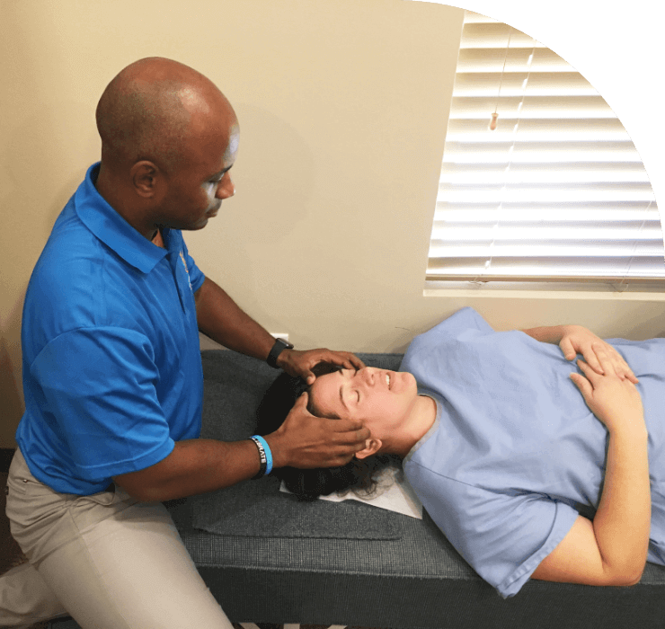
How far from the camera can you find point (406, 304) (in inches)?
76.2

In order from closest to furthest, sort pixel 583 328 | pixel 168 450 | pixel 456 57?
pixel 168 450 < pixel 456 57 < pixel 583 328

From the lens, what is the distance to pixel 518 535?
52.9 inches

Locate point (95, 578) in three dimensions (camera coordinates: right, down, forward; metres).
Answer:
(-0.57, 0.63, 1.26)

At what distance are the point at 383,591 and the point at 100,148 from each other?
5.04 feet

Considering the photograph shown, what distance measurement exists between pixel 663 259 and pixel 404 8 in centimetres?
132

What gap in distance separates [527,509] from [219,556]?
840mm

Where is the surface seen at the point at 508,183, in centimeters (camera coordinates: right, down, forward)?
(58, -43, 174)

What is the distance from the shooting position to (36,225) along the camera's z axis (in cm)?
174

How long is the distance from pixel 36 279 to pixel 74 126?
72cm

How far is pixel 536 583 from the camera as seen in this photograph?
139cm

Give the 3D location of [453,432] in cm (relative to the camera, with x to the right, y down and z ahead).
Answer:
(36, 36, 158)

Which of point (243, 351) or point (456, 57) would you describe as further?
point (243, 351)

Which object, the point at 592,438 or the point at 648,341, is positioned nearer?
the point at 592,438

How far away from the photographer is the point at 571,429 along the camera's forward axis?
1.48m

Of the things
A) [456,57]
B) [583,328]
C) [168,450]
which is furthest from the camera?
[583,328]

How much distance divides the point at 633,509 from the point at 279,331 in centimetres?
125

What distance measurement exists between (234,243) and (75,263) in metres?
0.76

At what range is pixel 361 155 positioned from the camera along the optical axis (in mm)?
1619

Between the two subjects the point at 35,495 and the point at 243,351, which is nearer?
the point at 35,495

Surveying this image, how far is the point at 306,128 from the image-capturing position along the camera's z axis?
158 cm

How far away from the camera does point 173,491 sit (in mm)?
1216

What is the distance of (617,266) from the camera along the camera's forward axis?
194 cm
